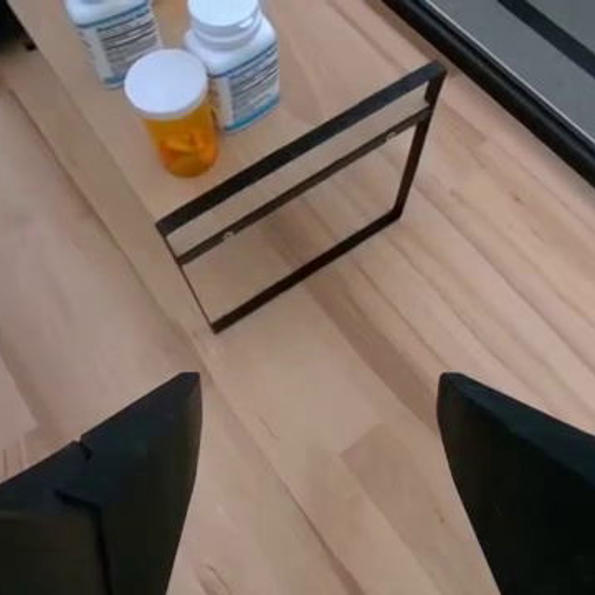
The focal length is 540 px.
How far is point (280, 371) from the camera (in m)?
0.451
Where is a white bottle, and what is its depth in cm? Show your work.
Position in the image: (230, 38)
Edges: (207, 68), (275, 40)
Size in the image = √((275 - 207)² + (68 - 40)²) = 74 px
Real size ≈ 4.2 cm
Depth = focal length · real size / size in the image = 540 · 4.2 / 74 = 30.6 cm
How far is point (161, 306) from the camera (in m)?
0.477
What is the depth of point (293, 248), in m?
0.491
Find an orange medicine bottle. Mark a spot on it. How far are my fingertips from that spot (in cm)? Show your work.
Where the fingertips would meet: pixel (327, 393), depth ≈ 10.9 cm
Orange medicine bottle: pixel (167, 83), depth ≈ 29.3 cm
Forward = object depth - fingertip depth = 29.3 - 10.9 = 18.4 cm
Right of the fingertips ≈ -6.9 cm
Down from the fingertips ≈ -13.7 cm
Straight-line distance = √(forward² + right² + down²) = √(18.4² + (-6.9)² + (-13.7)²) = 24.0 cm
